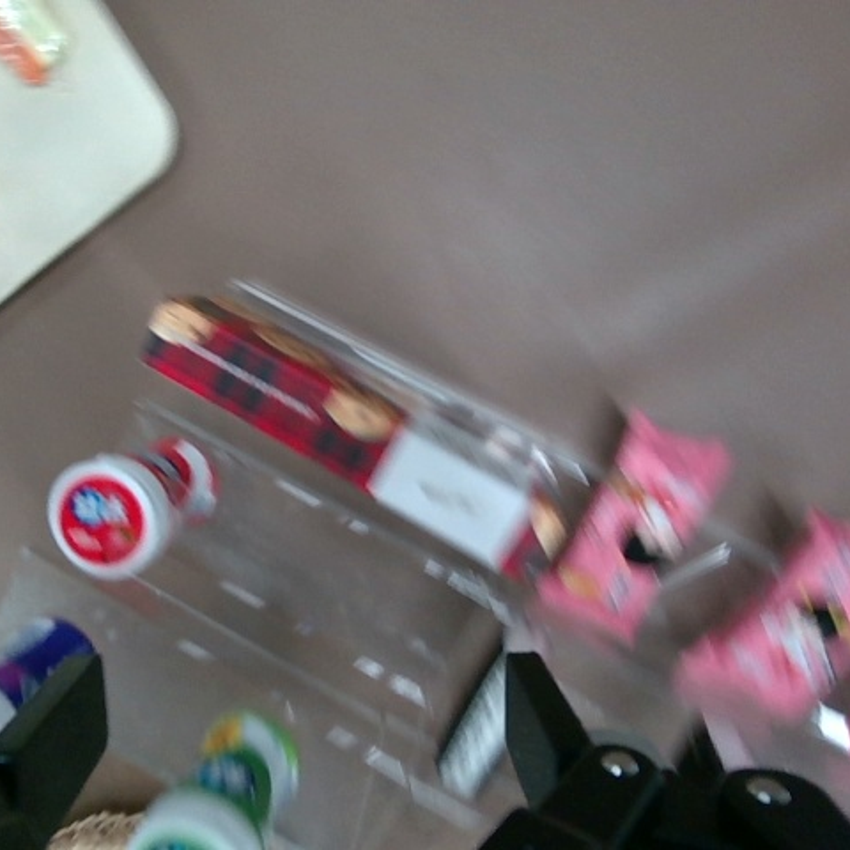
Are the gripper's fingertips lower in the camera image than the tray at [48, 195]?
yes
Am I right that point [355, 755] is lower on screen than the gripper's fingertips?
yes
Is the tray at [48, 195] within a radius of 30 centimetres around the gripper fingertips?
no
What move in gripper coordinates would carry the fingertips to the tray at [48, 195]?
20.8 centimetres left; 17.3 centimetres up; 34.8 centimetres forward
